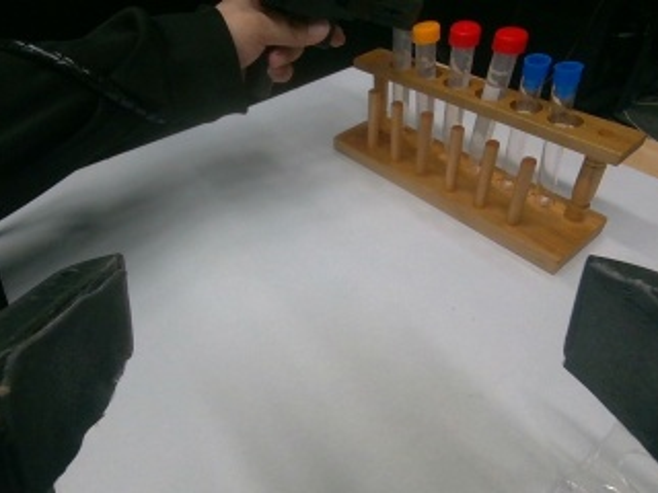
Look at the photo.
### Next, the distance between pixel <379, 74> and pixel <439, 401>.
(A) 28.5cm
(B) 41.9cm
(A) 28.5cm

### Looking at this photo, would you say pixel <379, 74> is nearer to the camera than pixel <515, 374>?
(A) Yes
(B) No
(B) No

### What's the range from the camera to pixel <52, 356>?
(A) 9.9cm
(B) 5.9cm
(B) 5.9cm

